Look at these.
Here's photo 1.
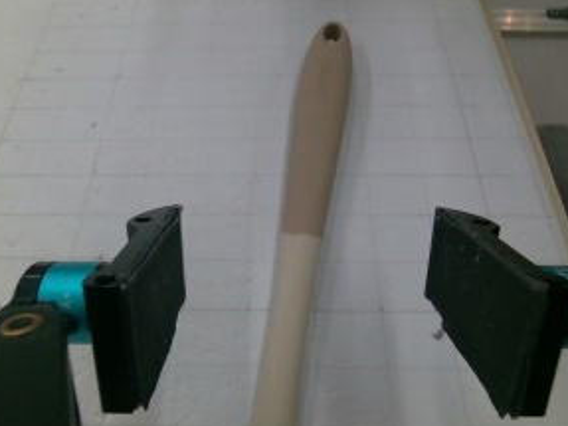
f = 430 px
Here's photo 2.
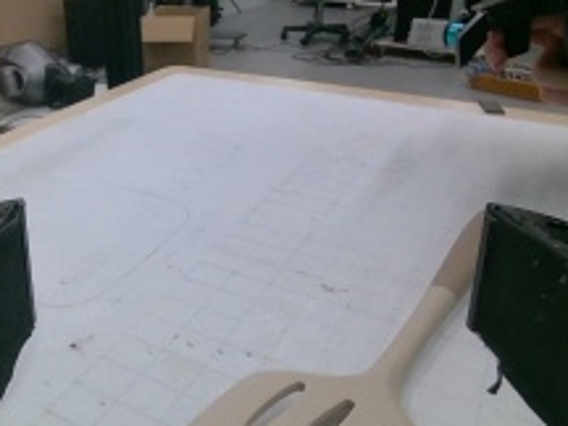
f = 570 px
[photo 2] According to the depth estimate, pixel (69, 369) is 0.26 m from the camera.
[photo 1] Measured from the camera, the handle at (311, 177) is 0.17 m away.
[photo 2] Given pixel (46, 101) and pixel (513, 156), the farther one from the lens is pixel (46, 101).
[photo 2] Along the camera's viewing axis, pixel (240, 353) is 0.29 m out.
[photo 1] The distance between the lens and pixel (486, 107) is 0.20 m.
